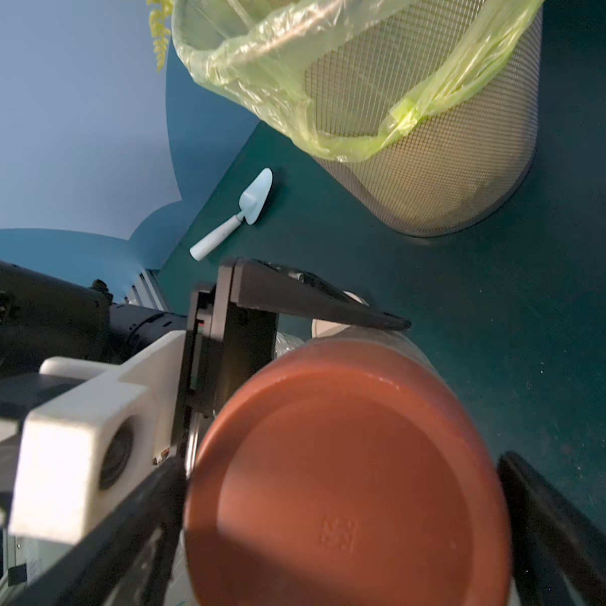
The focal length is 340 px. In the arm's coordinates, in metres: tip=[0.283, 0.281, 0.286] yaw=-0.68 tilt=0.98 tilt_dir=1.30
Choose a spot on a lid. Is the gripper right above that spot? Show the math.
Lid: pixel (343, 488)
Where the gripper would land: (332, 480)
Error right in the picture ~ 0.011 m
Error up in the picture ~ 0.000 m
Picture right, in the arm's axes = (cos(yaw), sin(yaw)) = (cos(-0.68), sin(-0.68)) = (0.778, -0.629)
Picture up, in the arm's axes = (-sin(yaw), cos(yaw)) = (0.629, 0.778)
Move = error right * picture right + error up * picture up = 0.011 * (0.778, -0.629) + 0.000 * (0.629, 0.778) = (0.009, -0.007) m
Goal = tip + move = (0.283, 0.281) + (0.009, -0.007) = (0.292, 0.274) m
Distance to move = sqrt(0.009**2 + (-0.007)**2) = 0.011 m
Lined up (within 0.02 m)? 0.011 < 0.02, so yes
